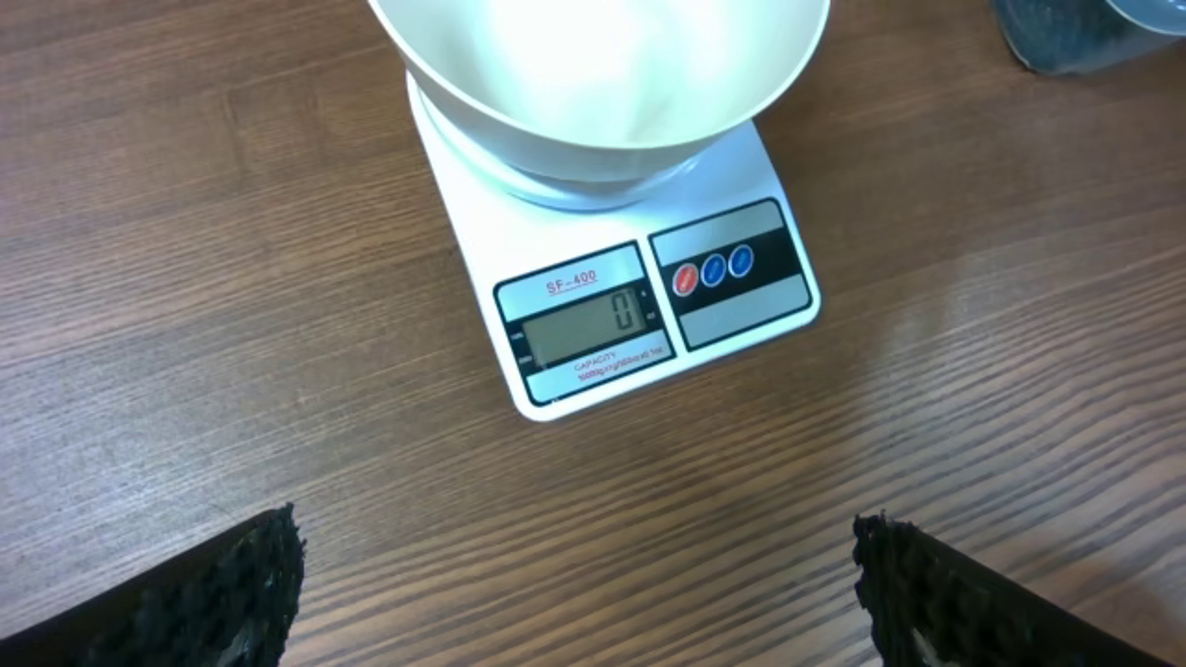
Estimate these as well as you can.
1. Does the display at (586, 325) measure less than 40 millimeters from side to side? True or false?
true
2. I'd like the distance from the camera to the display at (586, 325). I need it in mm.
260 millimeters from the camera.
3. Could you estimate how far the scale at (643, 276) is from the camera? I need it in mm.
Its depth is about 267 millimeters.
